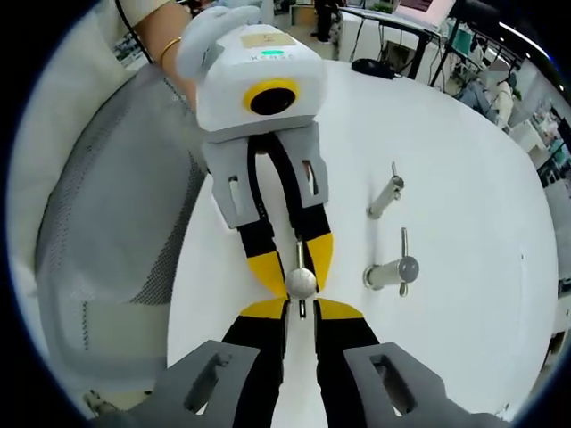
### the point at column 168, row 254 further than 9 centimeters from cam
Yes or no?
Yes.

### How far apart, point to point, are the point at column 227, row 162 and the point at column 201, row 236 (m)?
0.112 meters.

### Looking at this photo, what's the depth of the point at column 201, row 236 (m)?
0.189 meters.

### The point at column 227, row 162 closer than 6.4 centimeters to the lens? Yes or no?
No.

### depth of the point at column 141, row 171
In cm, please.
17.4 centimeters.

